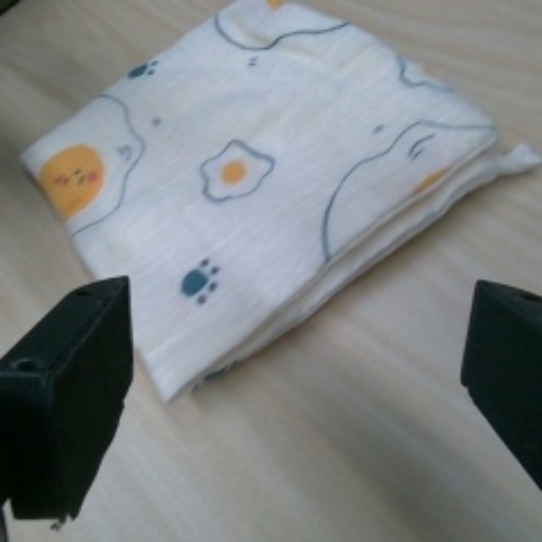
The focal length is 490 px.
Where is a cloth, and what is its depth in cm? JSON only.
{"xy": [276, 152], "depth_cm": 19.5}
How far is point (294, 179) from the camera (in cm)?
18.5
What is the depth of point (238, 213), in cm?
18.6
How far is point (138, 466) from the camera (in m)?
0.17
